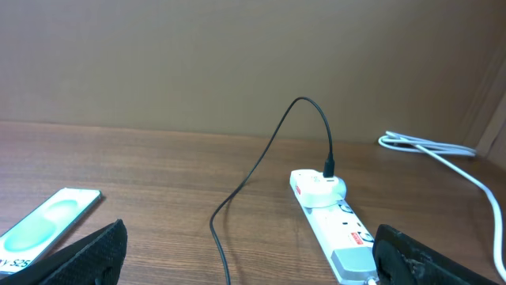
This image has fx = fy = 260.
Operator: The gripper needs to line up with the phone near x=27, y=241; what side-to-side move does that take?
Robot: Left: 10.3 inches.
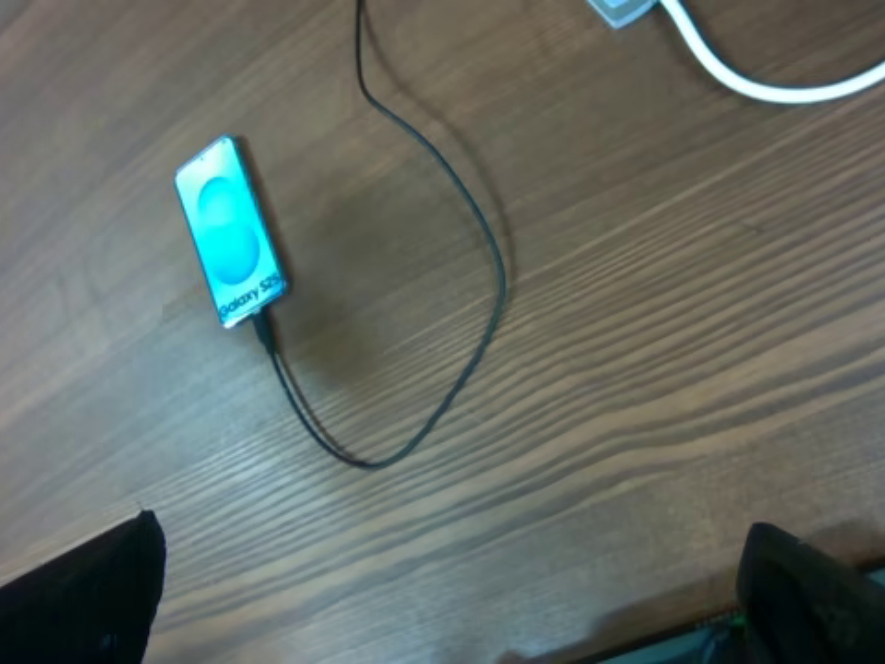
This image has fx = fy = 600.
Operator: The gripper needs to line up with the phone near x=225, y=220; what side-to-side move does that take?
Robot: Left: 7.2 inches.
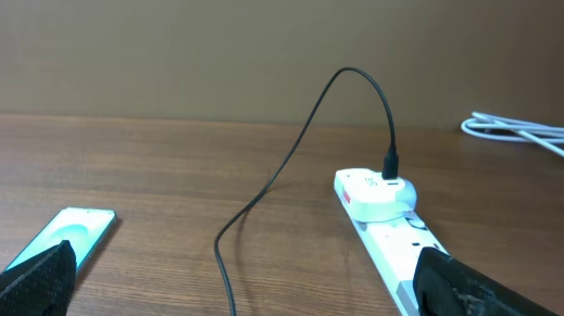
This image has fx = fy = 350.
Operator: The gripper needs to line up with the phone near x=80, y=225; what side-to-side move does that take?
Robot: Left: 6.9 inches.
